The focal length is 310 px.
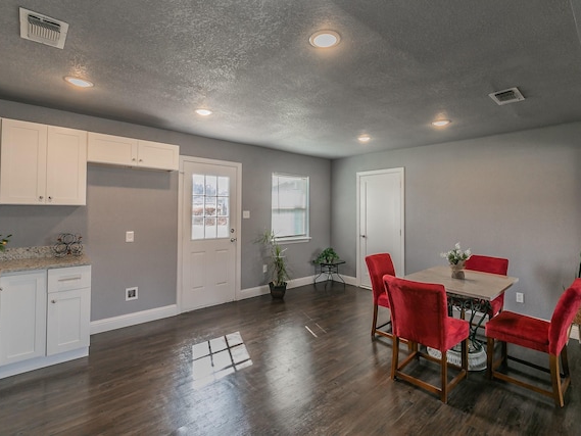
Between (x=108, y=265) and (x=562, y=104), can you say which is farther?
(x=108, y=265)

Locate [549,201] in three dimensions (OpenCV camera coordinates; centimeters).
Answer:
(314, -20, 369)

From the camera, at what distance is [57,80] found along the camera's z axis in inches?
101

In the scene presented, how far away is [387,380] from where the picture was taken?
102 inches

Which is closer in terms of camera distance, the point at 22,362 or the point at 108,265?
the point at 22,362

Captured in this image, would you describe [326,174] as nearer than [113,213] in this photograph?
No

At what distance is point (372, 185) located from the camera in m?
5.55

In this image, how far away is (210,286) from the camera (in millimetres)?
4561

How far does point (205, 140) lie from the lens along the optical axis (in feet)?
14.7

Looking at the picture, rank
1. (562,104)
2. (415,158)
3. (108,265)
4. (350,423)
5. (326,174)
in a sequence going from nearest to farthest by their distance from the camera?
1. (350,423)
2. (562,104)
3. (108,265)
4. (415,158)
5. (326,174)

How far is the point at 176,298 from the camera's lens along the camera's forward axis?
4.21m

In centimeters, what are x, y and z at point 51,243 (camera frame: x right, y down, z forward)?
(-251, 27, 329)

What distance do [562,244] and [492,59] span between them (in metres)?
2.76

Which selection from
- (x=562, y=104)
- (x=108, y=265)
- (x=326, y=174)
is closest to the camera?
(x=562, y=104)

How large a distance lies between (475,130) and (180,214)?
4.02 metres

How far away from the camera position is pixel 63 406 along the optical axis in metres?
2.26

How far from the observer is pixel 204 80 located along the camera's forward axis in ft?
8.25

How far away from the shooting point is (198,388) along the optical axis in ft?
8.12

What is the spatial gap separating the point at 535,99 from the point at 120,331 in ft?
16.2

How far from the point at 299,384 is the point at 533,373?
80.1 inches

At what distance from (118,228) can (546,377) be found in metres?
4.55

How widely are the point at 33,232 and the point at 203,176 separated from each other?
2027 mm

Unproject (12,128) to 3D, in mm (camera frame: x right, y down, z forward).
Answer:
(-2520, -816, 2841)
